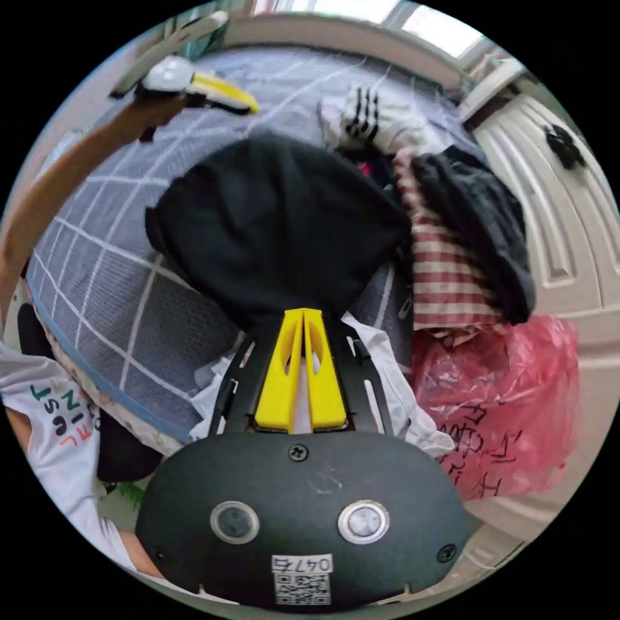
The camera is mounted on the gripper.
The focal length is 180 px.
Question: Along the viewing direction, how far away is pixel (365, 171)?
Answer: 9.8 inches

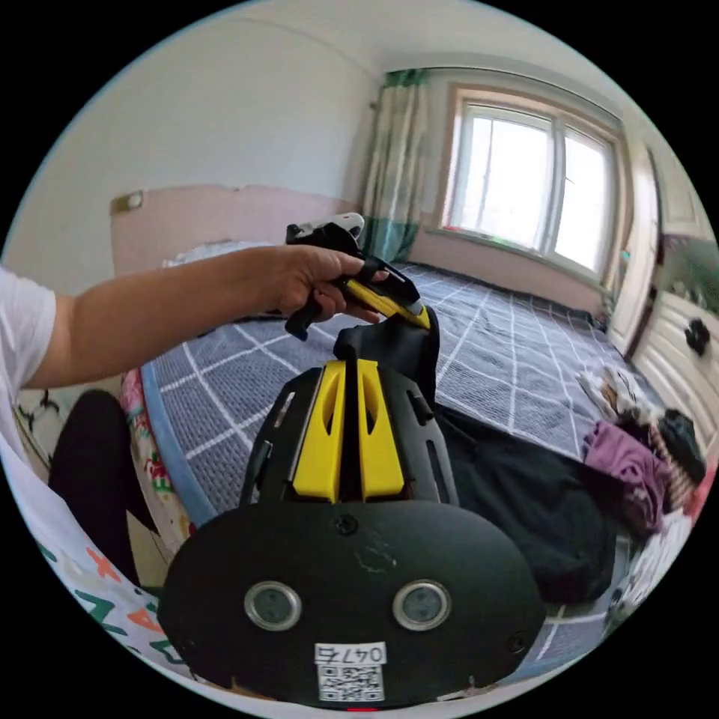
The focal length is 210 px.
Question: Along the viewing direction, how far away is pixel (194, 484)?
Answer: 8.0 inches

